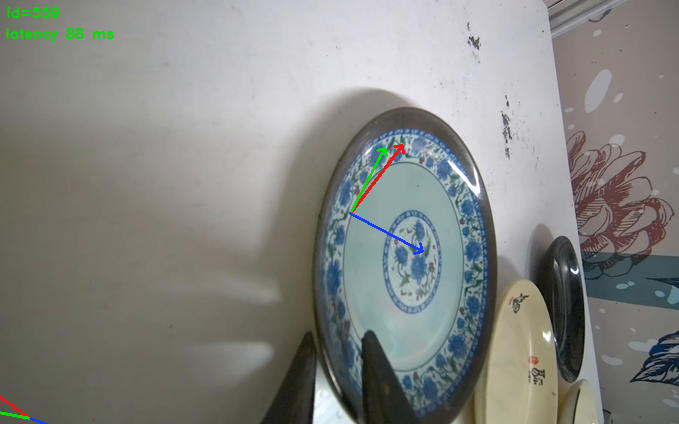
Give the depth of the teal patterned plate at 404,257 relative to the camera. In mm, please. 133
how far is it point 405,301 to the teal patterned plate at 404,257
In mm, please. 22
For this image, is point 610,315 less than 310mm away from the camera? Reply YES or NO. NO
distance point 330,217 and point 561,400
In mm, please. 402
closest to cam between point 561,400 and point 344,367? point 344,367
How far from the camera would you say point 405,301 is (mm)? 132
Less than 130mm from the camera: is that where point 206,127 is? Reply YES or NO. YES
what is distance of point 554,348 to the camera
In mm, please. 234
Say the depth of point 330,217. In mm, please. 95
